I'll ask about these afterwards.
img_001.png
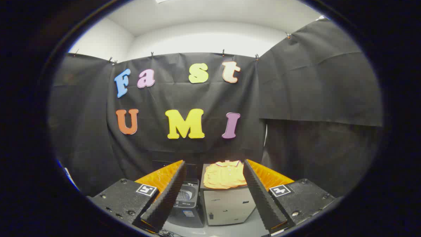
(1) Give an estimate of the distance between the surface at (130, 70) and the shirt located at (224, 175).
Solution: 1556 millimetres
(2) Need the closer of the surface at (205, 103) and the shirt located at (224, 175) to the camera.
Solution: the shirt located at (224, 175)
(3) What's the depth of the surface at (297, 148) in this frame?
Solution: 633 millimetres
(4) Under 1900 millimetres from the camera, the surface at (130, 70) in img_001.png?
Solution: yes
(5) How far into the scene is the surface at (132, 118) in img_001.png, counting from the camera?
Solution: 1035 millimetres
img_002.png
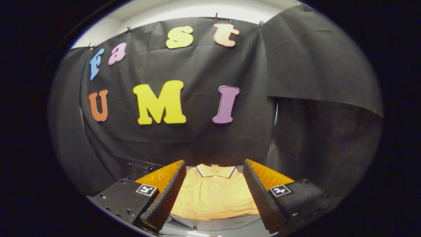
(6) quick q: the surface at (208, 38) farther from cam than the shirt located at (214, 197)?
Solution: yes
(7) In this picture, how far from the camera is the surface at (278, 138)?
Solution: 659 millimetres
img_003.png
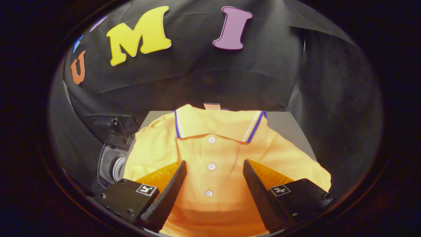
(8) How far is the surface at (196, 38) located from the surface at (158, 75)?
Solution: 289 millimetres
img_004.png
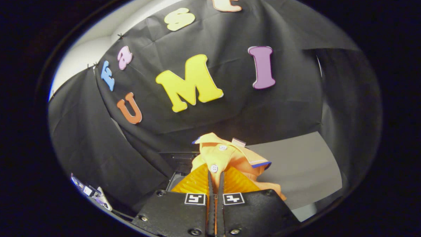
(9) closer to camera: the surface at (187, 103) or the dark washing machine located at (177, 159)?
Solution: the dark washing machine located at (177, 159)
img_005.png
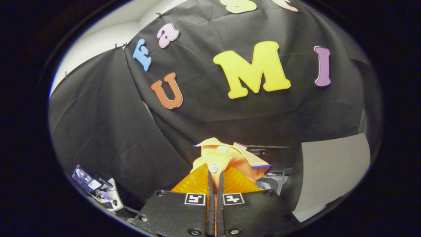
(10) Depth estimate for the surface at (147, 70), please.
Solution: 802 millimetres
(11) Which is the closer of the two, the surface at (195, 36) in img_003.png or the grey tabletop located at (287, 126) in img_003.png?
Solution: the grey tabletop located at (287, 126) in img_003.png
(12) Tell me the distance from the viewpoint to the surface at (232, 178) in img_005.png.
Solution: 101 millimetres
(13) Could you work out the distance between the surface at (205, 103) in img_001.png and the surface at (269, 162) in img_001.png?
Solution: 939 millimetres
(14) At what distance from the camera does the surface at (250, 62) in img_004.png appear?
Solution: 515 millimetres
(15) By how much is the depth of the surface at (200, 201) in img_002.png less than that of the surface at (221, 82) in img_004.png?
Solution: 322 millimetres
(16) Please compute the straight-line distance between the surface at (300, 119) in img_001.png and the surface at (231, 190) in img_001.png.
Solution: 693 millimetres
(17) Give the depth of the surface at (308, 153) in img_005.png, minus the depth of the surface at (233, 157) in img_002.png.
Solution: -624 millimetres
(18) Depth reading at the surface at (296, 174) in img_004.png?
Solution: 319 millimetres
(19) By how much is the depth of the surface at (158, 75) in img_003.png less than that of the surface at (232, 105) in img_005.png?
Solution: 188 millimetres
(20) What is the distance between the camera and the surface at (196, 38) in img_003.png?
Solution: 385 millimetres
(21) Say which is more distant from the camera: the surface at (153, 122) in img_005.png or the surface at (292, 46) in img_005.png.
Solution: the surface at (153, 122) in img_005.png
